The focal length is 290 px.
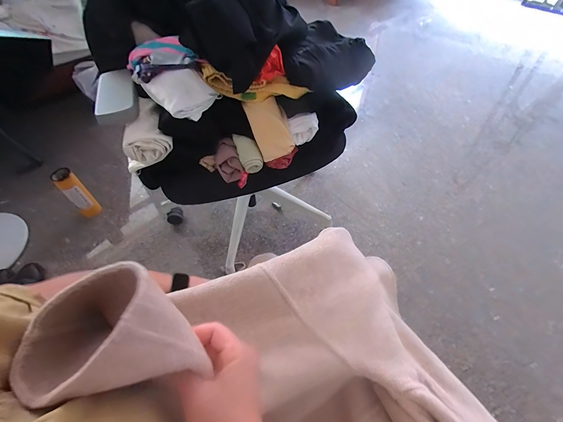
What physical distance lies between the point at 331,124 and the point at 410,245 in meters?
0.634

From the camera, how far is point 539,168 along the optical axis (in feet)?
4.613

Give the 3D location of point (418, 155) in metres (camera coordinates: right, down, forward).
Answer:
(0.688, -0.279, 1.433)

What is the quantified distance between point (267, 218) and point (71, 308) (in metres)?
0.950

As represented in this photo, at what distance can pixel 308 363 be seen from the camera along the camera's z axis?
0.320 m

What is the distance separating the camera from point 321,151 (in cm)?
75.0

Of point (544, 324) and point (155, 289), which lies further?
point (544, 324)

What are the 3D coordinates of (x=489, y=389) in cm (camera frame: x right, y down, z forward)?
(57.9, 49.7, 79.5)

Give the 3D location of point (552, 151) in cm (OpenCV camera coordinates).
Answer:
(142.0, -31.3, 149.6)

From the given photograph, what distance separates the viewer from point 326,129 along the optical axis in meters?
0.723

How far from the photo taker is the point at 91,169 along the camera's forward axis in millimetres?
1391

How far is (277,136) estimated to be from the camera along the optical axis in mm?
666

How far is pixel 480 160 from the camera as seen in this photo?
1.424m

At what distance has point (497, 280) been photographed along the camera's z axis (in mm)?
1001

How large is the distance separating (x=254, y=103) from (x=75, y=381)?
61.6 centimetres

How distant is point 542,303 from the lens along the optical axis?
36.73 inches

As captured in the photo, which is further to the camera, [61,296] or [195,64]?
[195,64]

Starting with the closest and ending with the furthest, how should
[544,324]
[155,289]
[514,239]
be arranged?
[155,289] → [544,324] → [514,239]

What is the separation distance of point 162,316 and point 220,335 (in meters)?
0.067

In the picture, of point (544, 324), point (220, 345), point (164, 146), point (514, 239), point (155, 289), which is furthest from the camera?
point (514, 239)

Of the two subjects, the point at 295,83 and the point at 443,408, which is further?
the point at 295,83

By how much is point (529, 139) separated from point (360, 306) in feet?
5.992

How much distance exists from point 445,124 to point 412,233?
0.858 metres
